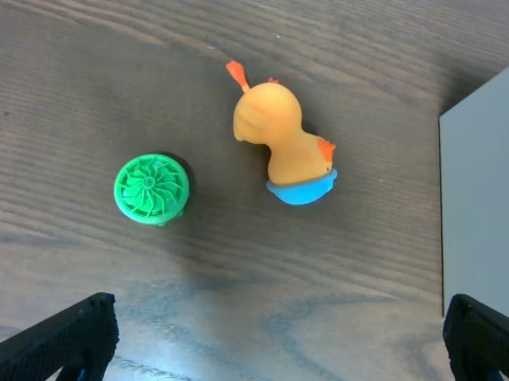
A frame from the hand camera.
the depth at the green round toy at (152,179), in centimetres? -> 24.4cm
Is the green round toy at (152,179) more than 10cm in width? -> No
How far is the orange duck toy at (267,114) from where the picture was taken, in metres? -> 0.251m
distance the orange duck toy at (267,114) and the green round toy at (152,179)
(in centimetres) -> 9.5cm
